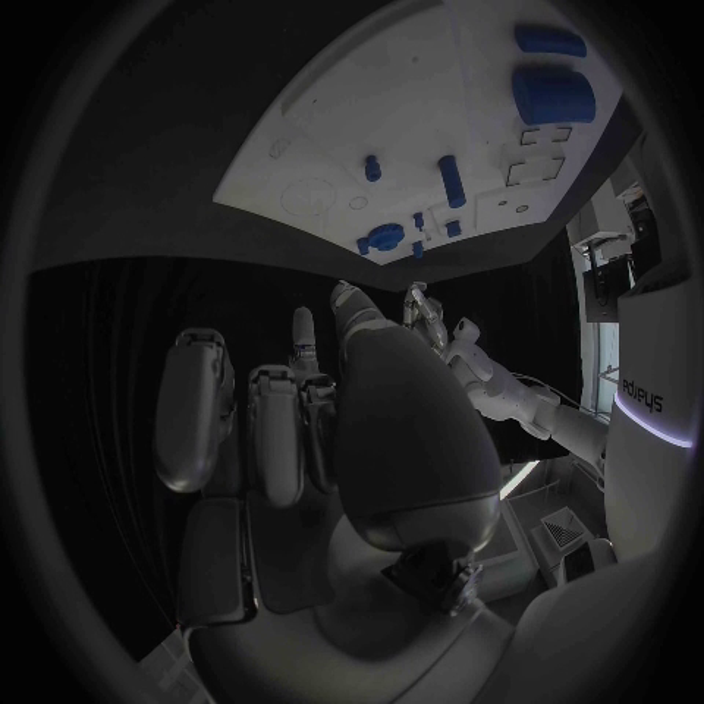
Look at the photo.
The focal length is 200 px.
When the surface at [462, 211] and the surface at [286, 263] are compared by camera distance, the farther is the surface at [286, 263].
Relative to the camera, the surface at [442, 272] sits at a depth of 24.3 inches.
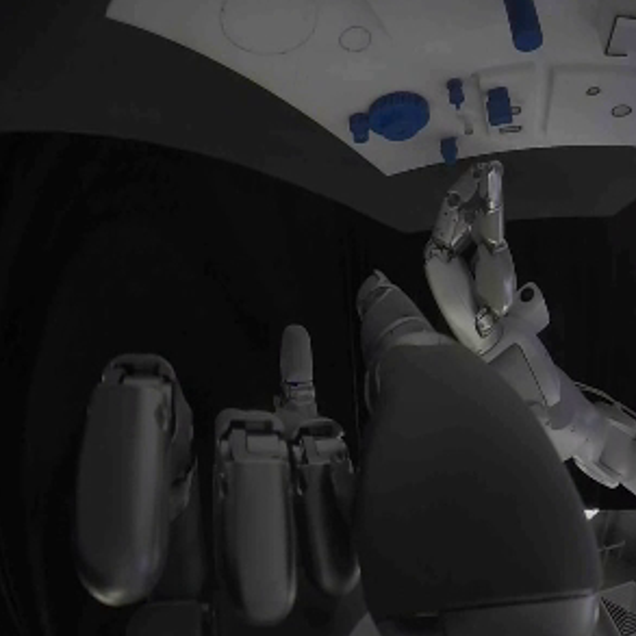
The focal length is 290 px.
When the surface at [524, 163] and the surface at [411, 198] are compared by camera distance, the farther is the surface at [411, 198].
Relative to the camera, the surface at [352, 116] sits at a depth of 11.0 inches.
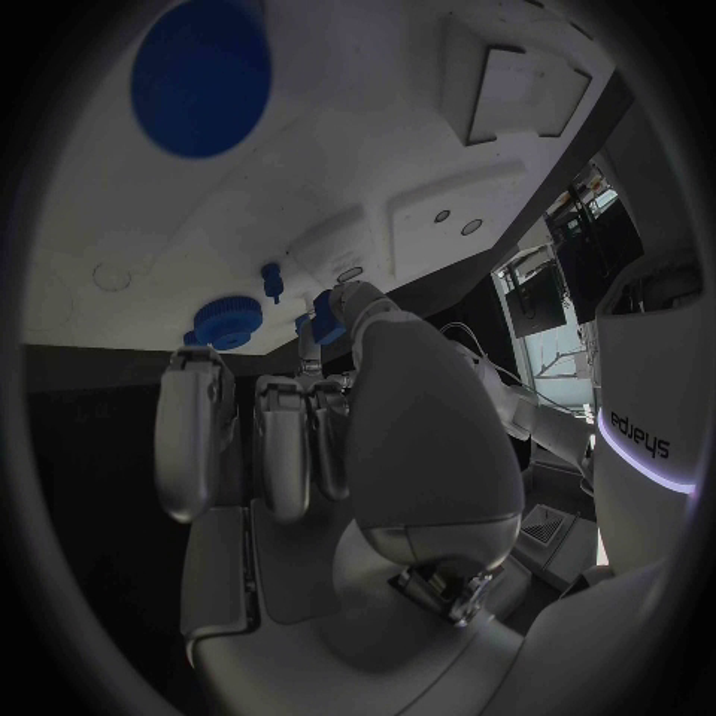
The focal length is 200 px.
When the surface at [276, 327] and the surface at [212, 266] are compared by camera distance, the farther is the surface at [276, 327].
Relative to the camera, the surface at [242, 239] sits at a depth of 3.7 inches.
